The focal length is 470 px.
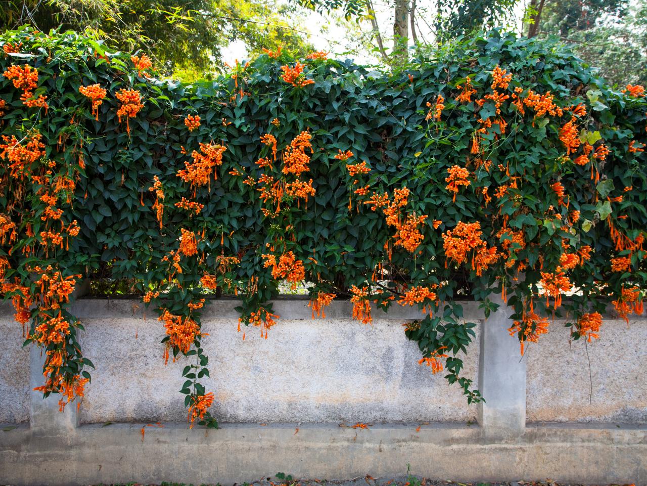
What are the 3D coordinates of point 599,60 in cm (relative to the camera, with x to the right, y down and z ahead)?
(613, -406, 1041)

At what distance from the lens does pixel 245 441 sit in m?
3.19

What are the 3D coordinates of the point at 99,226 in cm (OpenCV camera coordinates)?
(-141, -10, 293)

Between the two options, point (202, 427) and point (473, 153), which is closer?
point (473, 153)

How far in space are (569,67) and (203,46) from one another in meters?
5.91

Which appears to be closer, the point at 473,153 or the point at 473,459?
the point at 473,153

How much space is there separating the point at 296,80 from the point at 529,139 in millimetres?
1391

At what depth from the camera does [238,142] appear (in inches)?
112

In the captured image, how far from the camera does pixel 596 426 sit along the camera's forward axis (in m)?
3.26

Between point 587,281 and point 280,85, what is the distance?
2288 mm

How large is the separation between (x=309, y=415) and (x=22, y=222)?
2192 millimetres

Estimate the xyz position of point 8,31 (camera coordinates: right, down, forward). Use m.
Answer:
(-1.83, -1.23, 2.72)

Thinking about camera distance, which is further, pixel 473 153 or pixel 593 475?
pixel 593 475

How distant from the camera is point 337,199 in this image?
286 cm

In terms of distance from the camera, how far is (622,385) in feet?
10.8

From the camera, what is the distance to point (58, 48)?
2721 mm

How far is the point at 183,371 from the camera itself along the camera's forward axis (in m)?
3.04

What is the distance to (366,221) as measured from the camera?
2.82 meters

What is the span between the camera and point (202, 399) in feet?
9.98

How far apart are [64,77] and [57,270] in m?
1.12

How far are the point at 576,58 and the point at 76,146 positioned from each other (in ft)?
9.76
